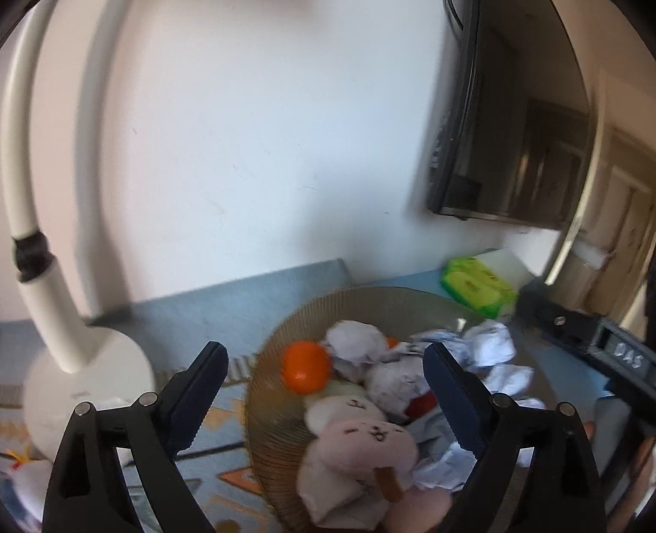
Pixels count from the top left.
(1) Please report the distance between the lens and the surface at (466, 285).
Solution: 390 mm
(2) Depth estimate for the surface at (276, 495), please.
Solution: 93 mm
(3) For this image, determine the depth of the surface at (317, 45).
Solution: 188 mm
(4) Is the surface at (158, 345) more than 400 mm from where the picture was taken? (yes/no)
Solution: no
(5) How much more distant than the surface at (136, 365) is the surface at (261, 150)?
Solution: 52 mm
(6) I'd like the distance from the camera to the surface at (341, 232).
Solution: 329 mm
